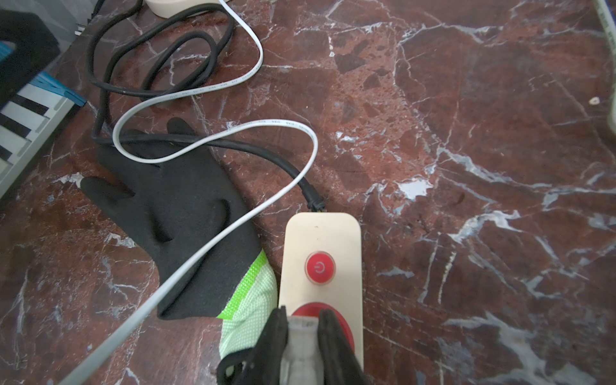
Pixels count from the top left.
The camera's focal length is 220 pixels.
If a laser dot intended for the power strip fell on the black glove, would the dot be off to the left or right of where it should be?
Answer:
Left
Sweeping a vertical line from the image's left edge toward its right, would it reach the whitish plug before the black glove?
Answer:
No
Sliding a ruler held flat across the picture from its bottom edge upward, which of the red power button @ column 320, row 268 or the whitish plug does the ruler reach first?
Answer:
The whitish plug
Suppose the black glove and the whitish plug were aligned directly in front of the lens, one behind the other. Which would be hidden, the whitish plug or the black glove?
Answer:
The black glove
